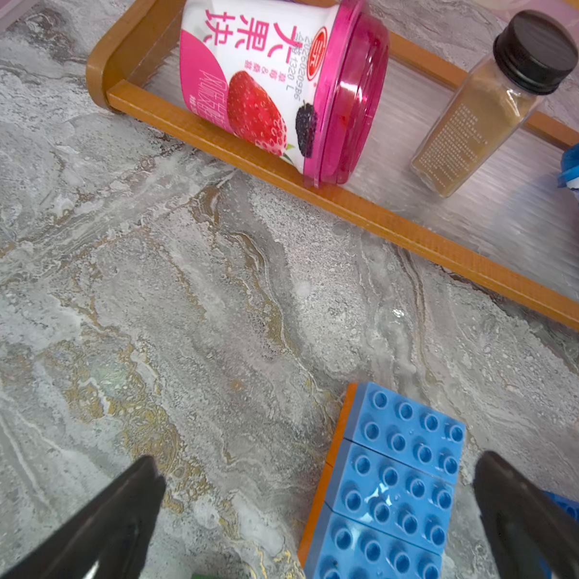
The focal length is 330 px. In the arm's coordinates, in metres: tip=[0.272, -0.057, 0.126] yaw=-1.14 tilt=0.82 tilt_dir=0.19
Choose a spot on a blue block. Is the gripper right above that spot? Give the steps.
Blue block: at (392, 425)
Spot straight below the gripper: (273, 432)
Error right in the image ≈ 0.061 m
Error up in the image ≈ 0.006 m
Image right, in the arm's axes = (cos(yaw), sin(yaw)) = (cos(-1.14), sin(-1.14)) = (0.418, -0.909)
Image up, in the arm's axes = (-sin(yaw), cos(yaw)) = (0.909, 0.418)
Move = error right * image right + error up * image up = 0.061 * (0.418, -0.909) + 0.006 * (0.909, 0.418) = (0.031, -0.053) m
Goal = tip + move = (0.272, -0.057) + (0.031, -0.053) = (0.303, -0.110) m
Distance to move = sqrt(0.031^2 + (-0.053)^2) = 0.061 m
Lined up (within 0.02 m)? 0.061 >= 0.02, so no
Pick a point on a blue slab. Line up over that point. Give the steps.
Blue slab: at (353, 551)
Spot straight below the gripper: (273, 432)
Error right in the image ≈ 0.036 m
Error up in the image ≈ -0.048 m
Image right, in the arm's axes = (cos(yaw), sin(yaw)) = (cos(-1.14), sin(-1.14)) = (0.418, -0.909)
Image up, in the arm's axes = (-sin(yaw), cos(yaw)) = (0.909, 0.418)
Move = error right * image right + error up * image up = 0.036 * (0.418, -0.909) + (-0.048) * (0.909, 0.418) = (-0.029, -0.053) m
Goal = tip + move = (0.272, -0.057) + (-0.029, -0.053) = (0.243, -0.110) m
Distance to move = sqrt((-0.029)^2 + (-0.053)^2) = 0.060 m
Lined up already (within 0.02 m)? 0.060 >= 0.02, so no
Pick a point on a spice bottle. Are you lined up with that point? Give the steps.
Spice bottle: at (533, 59)
Spot straight below the gripper: (273, 432)
Error right in the image ≈ 0.112 m
Error up in the image ≈ 0.173 m
Image right, in the arm's axes = (cos(yaw), sin(yaw)) = (cos(-1.14), sin(-1.14)) = (0.418, -0.909)
Image up, in the arm's axes = (-sin(yaw), cos(yaw)) = (0.909, 0.418)
Move = error right * image right + error up * image up = 0.112 * (0.418, -0.909) + 0.173 * (0.909, 0.418) = (0.204, -0.029) m
Goal = tip + move = (0.272, -0.057) + (0.204, -0.029) = (0.476, -0.086) m
Distance to move = sqrt(0.204^2 + (-0.029)^2) = 0.206 m
Lined up (within 0.02 m)? 0.206 >= 0.02, so no
